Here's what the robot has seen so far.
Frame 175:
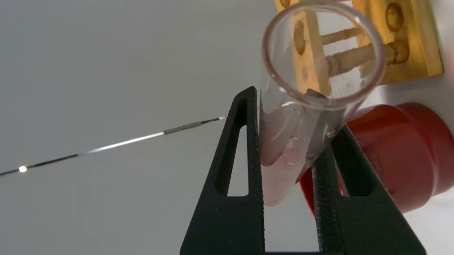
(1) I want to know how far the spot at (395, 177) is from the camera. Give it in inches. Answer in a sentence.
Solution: The distance from the camera to the spot at (395, 177) is 7.5 inches.
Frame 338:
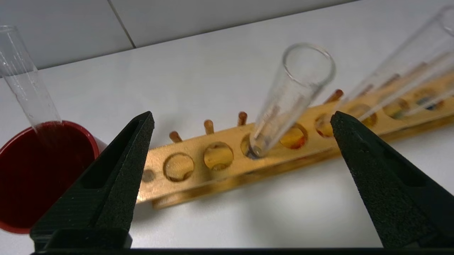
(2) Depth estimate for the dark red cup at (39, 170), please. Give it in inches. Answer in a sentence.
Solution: Measured from the camera, the dark red cup at (39, 170) is 7.9 inches away.
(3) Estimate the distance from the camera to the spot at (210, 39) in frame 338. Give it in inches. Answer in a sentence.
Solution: The camera sees the spot at (210, 39) in frame 338 at a depth of 12.9 inches.
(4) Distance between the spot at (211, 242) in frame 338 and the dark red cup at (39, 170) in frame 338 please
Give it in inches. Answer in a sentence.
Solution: A string stretched from the spot at (211, 242) in frame 338 to the dark red cup at (39, 170) in frame 338 would measure 6.8 inches.
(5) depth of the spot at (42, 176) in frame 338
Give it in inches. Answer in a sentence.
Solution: The scene depth at the spot at (42, 176) in frame 338 is 8.0 inches.
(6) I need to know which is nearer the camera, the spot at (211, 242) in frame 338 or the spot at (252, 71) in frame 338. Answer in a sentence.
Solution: Between the spot at (211, 242) in frame 338 and the spot at (252, 71) in frame 338, the one that comes first in depth is the spot at (211, 242) in frame 338.
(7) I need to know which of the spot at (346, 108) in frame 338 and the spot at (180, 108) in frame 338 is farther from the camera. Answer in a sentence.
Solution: Given the spot at (346, 108) in frame 338 and the spot at (180, 108) in frame 338, the farther one from the lens is the spot at (180, 108) in frame 338.
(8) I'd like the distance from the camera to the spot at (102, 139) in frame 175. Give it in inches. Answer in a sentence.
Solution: The depth of the spot at (102, 139) in frame 175 is 15.3 inches.
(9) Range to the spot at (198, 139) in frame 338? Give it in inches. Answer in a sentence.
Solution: The distance from the camera to the spot at (198, 139) in frame 338 is 6.9 inches.
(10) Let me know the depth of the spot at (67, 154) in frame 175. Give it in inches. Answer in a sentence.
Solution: Looking through the camera, the spot at (67, 154) in frame 175 is about 15.2 inches away.
